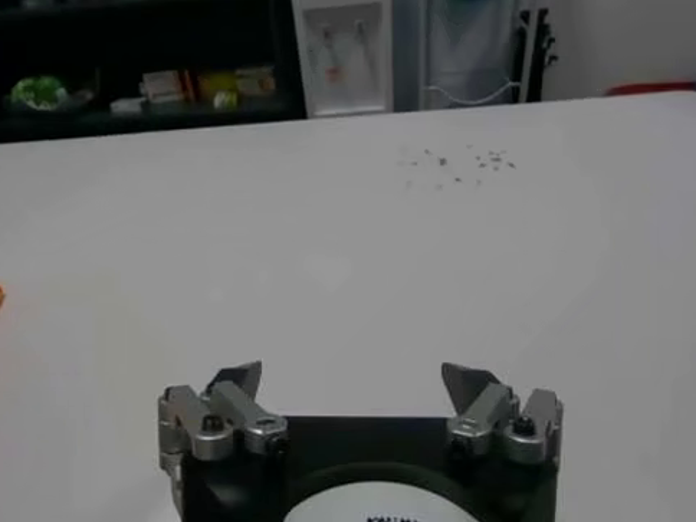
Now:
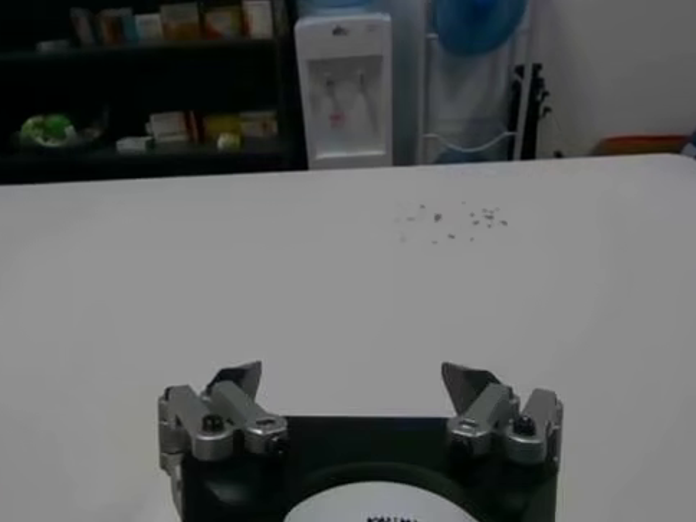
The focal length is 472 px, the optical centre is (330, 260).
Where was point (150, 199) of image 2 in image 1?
[147, 152]
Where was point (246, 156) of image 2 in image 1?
[244, 113]
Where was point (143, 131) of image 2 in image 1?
[137, 92]
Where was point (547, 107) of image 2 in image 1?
[553, 55]
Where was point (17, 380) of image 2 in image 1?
[23, 331]
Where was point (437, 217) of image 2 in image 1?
[442, 162]
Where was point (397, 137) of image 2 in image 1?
[398, 92]
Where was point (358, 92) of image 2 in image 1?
[357, 44]
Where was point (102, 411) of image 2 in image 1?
[110, 358]
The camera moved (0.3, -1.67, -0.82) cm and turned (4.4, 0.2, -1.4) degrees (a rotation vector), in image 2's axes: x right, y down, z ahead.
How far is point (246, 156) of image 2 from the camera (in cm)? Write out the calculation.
Match in image 1: (244, 113)
Lens distortion: small
With the camera's turn undone = (244, 113) rotated by (-4.4, -0.2, 1.4) degrees = (247, 150)
Parallax in y = 150 - 156 = -6 px, too small to triangulate
Depth ~ 172.5 cm
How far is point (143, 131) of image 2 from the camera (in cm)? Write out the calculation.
Match in image 1: (137, 92)
Lens distortion: small
With the camera's turn undone = (137, 92) rotated by (-4.4, -0.2, 1.4) degrees = (143, 127)
Parallax in y = 127 - 131 = -4 px, too small to triangulate
Depth ~ 203.9 cm
